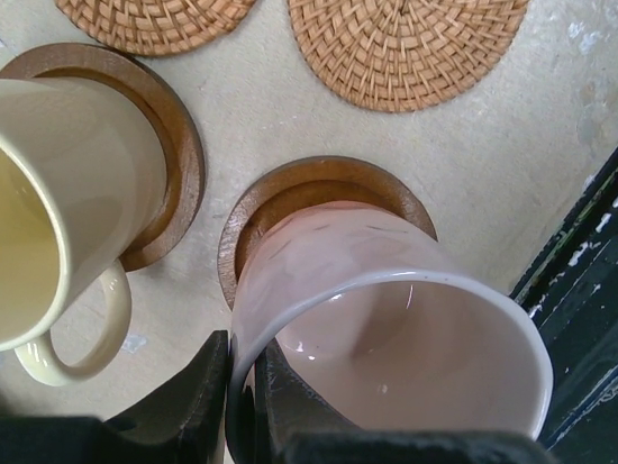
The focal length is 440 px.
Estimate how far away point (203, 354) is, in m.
0.117
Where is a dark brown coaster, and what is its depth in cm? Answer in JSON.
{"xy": [101, 65], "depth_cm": 18.8}
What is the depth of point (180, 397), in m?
0.087
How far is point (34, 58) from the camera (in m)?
0.190
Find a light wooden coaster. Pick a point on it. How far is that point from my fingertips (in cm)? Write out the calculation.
Where the fingertips would meet: at (244, 340), depth ≈ 14.8 cm
Light wooden coaster: at (393, 52), depth ≈ 18.3 cm
Ahead = object depth - fingertip depth = 18.3 - 14.8 = 3.5 cm
Right of the fingertips ≈ 6.1 cm
Down from the fingertips ≈ -11.5 cm
Total distance = √(ahead² + right² + down²) = √(3.5² + 6.1² + (-11.5)²) = 13.5 cm
